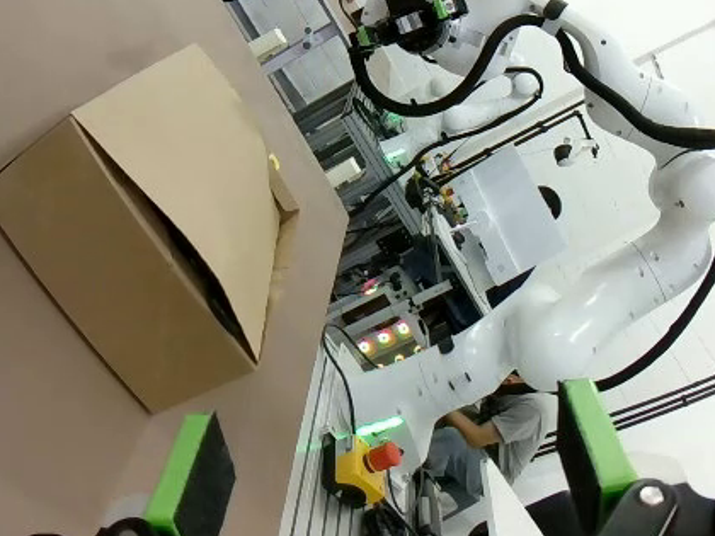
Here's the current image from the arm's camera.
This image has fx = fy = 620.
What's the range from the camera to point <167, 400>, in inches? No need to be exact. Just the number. 15
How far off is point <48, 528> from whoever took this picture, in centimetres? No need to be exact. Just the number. 26
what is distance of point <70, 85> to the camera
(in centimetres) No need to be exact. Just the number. 44
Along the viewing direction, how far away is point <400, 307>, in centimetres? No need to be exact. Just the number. 267
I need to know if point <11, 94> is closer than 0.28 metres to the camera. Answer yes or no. no
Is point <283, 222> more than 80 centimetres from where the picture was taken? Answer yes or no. no
